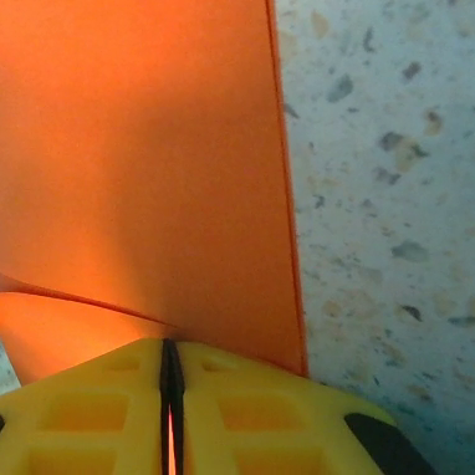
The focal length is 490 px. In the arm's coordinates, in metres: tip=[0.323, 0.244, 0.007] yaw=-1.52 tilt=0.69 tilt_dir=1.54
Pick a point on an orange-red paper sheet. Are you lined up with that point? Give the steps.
Orange-red paper sheet: pixel (85, 20)
Spot straight below the gripper: (178, 357)
Gap right in the picture ≈ -0.019 m
Gap up in the picture ≈ 0.062 m
Picture right, in the arm's axes = (cos(yaw), sin(yaw)) = (cos(-1.52), sin(-1.52)) = (0.051, -0.999)
Picture up, in the arm's axes = (-sin(yaw), cos(yaw)) = (0.999, 0.051)
Move = gap right * picture right + gap up * picture up = -0.019 * (0.051, -0.999) + 0.062 * (0.999, 0.051) = (0.061, 0.022) m
New position = tip + move = (0.323, 0.244) + (0.061, 0.022) = (0.384, 0.266) m
Length of the move = sqrt(0.061^2 + 0.022^2) = 0.065 m
Lined up (within 0.02 m)? 0.065 >= 0.02, so no
